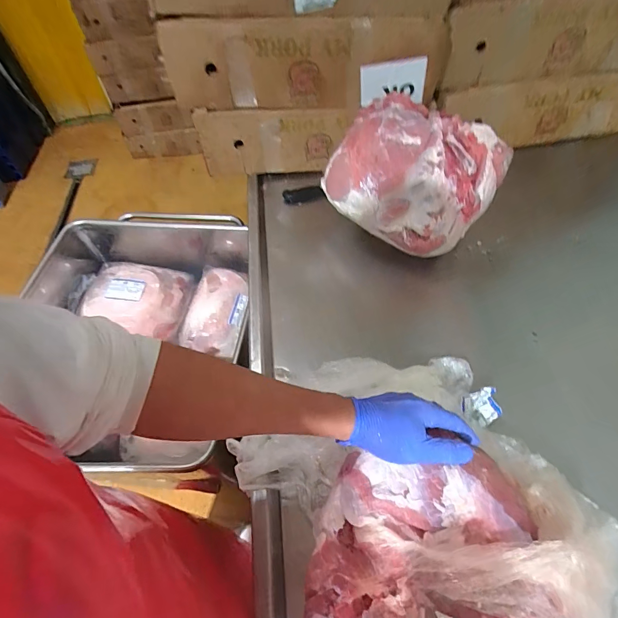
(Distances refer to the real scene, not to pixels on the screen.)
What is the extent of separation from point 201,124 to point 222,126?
48mm

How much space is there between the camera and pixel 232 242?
1.200 meters

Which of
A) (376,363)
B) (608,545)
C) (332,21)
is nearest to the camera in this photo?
(608,545)

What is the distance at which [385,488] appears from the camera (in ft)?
1.292

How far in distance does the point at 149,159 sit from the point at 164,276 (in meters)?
1.591

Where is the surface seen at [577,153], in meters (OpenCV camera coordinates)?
(0.719, -0.417, 0.988)

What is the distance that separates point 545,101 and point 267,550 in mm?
1117

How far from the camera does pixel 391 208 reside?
2.335 ft

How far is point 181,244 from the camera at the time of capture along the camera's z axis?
3.972 ft

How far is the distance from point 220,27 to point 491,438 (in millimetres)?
851

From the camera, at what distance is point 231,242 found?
1.201 m

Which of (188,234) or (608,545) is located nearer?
(608,545)

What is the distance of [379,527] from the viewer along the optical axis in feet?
1.218

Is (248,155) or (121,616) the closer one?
(121,616)

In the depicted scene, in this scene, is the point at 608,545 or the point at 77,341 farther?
the point at 608,545

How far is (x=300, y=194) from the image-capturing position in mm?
920

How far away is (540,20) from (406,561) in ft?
3.313

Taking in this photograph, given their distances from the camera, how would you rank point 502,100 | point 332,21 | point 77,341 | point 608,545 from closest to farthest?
1. point 77,341
2. point 608,545
3. point 332,21
4. point 502,100

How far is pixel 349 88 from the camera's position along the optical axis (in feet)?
2.584

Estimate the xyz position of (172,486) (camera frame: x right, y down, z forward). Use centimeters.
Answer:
(-35.7, 46.7, 96.7)

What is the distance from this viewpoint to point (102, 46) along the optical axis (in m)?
2.219

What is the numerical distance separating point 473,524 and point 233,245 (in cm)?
102.0

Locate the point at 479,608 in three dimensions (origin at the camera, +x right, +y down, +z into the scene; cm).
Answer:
(16.2, 28.5, 35.1)
